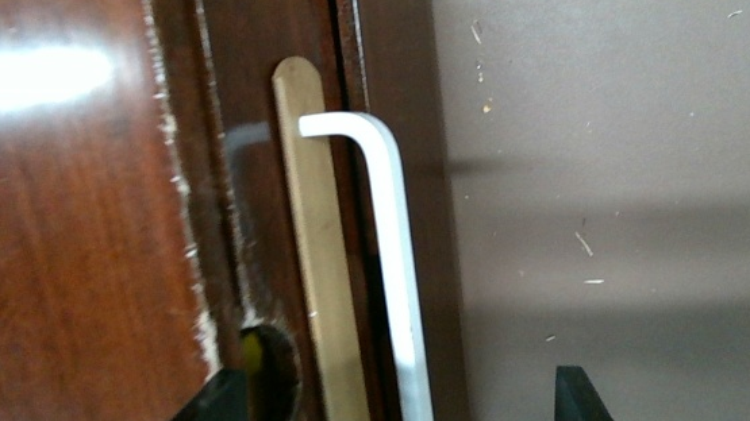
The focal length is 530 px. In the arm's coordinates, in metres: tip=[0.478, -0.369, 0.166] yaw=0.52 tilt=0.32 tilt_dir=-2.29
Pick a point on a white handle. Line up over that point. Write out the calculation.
White handle: at (404, 323)
Where the gripper would land: (418, 354)
Offset right in the picture: about -0.004 m
Offset up in the picture: about 0.011 m
Picture right, in the arm's axes = (cos(yaw), sin(yaw)) = (cos(0.52), sin(0.52)) = (0.868, 0.497)
Picture up, in the arm's axes = (-sin(yaw), cos(yaw)) = (-0.497, 0.868)
Move = offset right * picture right + offset up * picture up = -0.004 * (0.868, 0.497) + 0.011 * (-0.497, 0.868) = (-0.009, 0.008) m
Target = tip + move = (0.478, -0.369) + (-0.009, 0.008) = (0.469, -0.361) m
Length of the move = sqrt((-0.009)^2 + 0.008^2) = 0.012 m
Lined up before moving (within 0.02 m)? 0.012 < 0.02, so yes
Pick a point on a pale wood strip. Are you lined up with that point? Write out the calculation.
Pale wood strip: at (316, 297)
Where the gripper would land: (418, 354)
Offset right in the picture: about -0.033 m
Offset up in the picture: about 0.020 m
Picture right, in the arm's axes = (cos(yaw), sin(yaw)) = (cos(0.52), sin(0.52)) = (0.868, 0.497)
Picture up, in the arm's axes = (-sin(yaw), cos(yaw)) = (-0.497, 0.868)
Move = offset right * picture right + offset up * picture up = -0.033 * (0.868, 0.497) + 0.020 * (-0.497, 0.868) = (-0.039, 0.001) m
Target = tip + move = (0.478, -0.369) + (-0.039, 0.001) = (0.439, -0.368) m
Length of the move = sqrt((-0.039)^2 + 0.001^2) = 0.039 m
Lined up (within 0.02 m)? 0.039 >= 0.02, so no
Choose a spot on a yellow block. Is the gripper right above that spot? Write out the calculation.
Yellow block: at (250, 355)
Where the gripper would land: (418, 354)
Offset right in the picture: about -0.038 m
Offset up in the picture: about 0.014 m
Picture right, in the arm's axes = (cos(yaw), sin(yaw)) = (cos(0.52), sin(0.52)) = (0.868, 0.497)
Picture up, in the arm's axes = (-sin(yaw), cos(yaw)) = (-0.497, 0.868)
Move = offset right * picture right + offset up * picture up = -0.038 * (0.868, 0.497) + 0.014 * (-0.497, 0.868) = (-0.040, -0.007) m
Target = tip + move = (0.478, -0.369) + (-0.040, -0.007) = (0.438, -0.376) m
Length of the move = sqrt((-0.040)^2 + (-0.007)^2) = 0.041 m
Lined up (within 0.02 m)? 0.041 >= 0.02, so no
